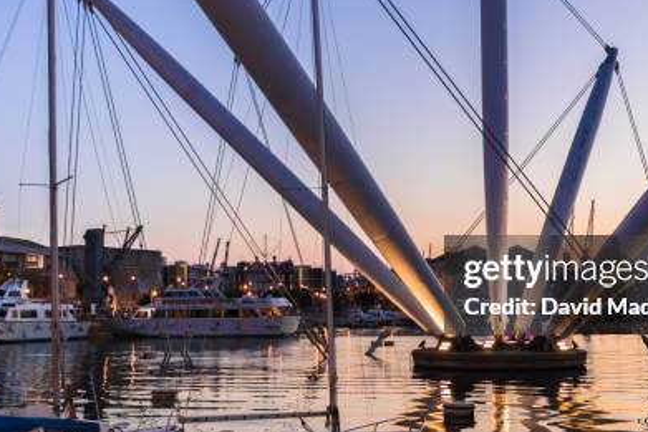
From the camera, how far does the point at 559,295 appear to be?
49974 mm

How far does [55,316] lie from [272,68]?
757cm

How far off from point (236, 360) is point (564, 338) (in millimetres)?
24642

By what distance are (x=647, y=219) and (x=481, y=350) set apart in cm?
1053

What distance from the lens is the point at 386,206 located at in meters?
33.7

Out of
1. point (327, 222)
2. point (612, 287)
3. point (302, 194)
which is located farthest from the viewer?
point (612, 287)

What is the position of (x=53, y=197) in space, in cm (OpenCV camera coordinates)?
(-551, -38, 2168)

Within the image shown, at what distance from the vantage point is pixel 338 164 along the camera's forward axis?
30.1 meters

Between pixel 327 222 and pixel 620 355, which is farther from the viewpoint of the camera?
pixel 620 355

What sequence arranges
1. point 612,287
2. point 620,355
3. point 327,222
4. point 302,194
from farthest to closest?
point 620,355, point 612,287, point 302,194, point 327,222

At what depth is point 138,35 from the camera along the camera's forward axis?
118 feet

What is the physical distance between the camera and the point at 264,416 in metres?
18.5

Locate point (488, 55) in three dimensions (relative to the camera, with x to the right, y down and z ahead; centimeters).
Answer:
(614, -601, 3904)

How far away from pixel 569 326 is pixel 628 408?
13.7 meters

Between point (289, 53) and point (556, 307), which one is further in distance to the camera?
point (556, 307)

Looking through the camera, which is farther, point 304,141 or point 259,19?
point 304,141

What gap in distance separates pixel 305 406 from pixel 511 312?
541 inches

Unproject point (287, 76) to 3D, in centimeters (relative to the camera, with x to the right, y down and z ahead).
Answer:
(-86, -327, 2468)

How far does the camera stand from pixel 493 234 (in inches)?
1654

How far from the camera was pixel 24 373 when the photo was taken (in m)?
57.3

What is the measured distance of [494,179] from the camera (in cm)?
4059

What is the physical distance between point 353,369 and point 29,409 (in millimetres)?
40295

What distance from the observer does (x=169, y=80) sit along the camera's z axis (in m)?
36.0
